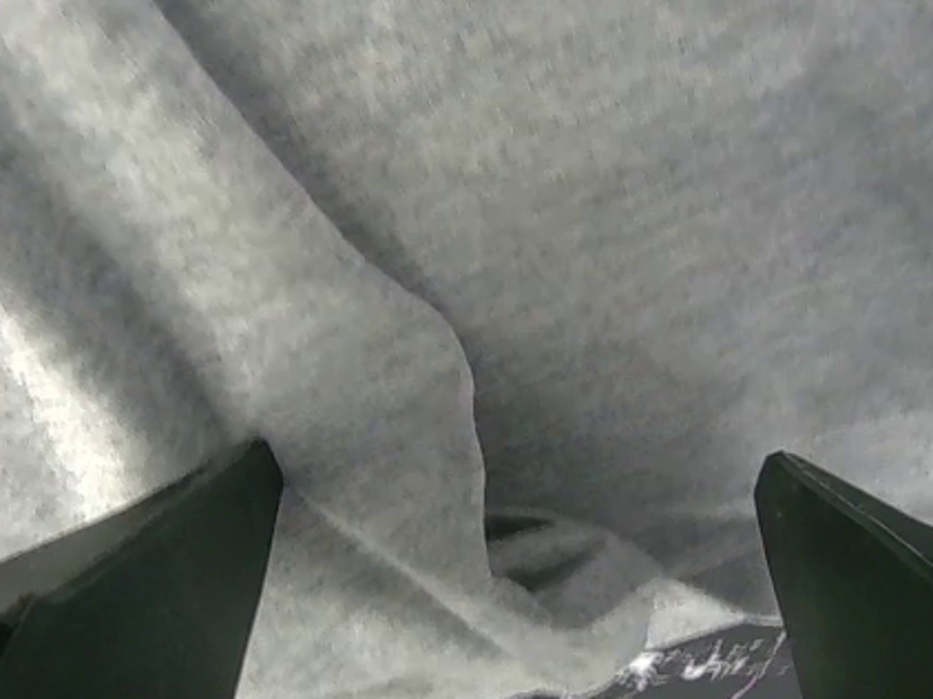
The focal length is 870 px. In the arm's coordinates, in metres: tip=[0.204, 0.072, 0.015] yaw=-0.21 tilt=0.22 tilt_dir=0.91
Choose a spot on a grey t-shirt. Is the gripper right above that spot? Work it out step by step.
Grey t-shirt: at (549, 169)
Spot straight below the gripper: (504, 447)
Offset right in the picture ≈ 0.007 m
Offset up in the picture ≈ 0.053 m
Picture right, in the arm's axes = (cos(yaw), sin(yaw)) = (cos(-0.21), sin(-0.21)) = (0.978, -0.208)
Picture up, in the arm's axes = (-sin(yaw), cos(yaw)) = (0.208, 0.978)
Move = offset right × picture right + offset up × picture up = 0.007 × (0.978, -0.208) + 0.053 × (0.208, 0.978) = (0.018, 0.050) m
Goal = tip + move = (0.204, 0.072) + (0.018, 0.050) = (0.222, 0.122) m
Length of the move = √(0.018² + 0.050²) = 0.053 m
Lined up (within 0.02 m)? 0.053 ≥ 0.02, so no
